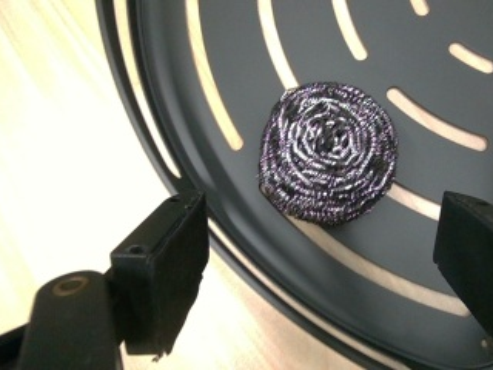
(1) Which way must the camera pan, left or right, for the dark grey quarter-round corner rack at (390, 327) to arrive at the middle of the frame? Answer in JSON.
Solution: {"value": "right"}
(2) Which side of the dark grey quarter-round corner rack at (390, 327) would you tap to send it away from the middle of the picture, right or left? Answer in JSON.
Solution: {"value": "left"}
